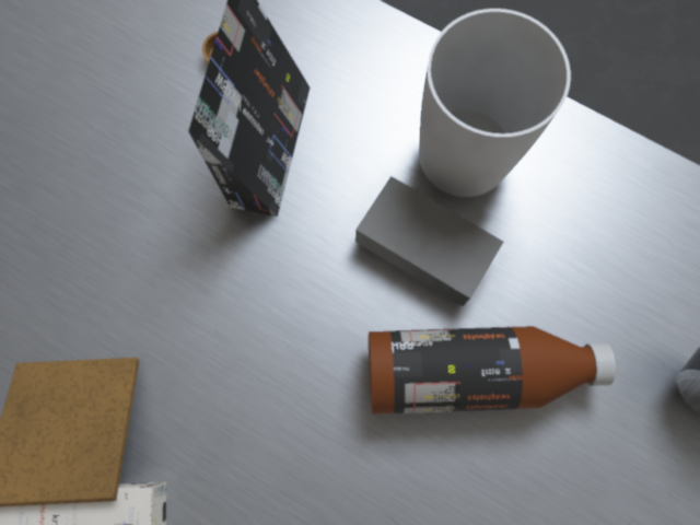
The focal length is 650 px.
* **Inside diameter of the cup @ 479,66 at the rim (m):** 0.09 m
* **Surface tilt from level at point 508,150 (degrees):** 89°
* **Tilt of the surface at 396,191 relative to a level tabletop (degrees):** 0°
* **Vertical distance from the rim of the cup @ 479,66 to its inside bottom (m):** 0.12 m
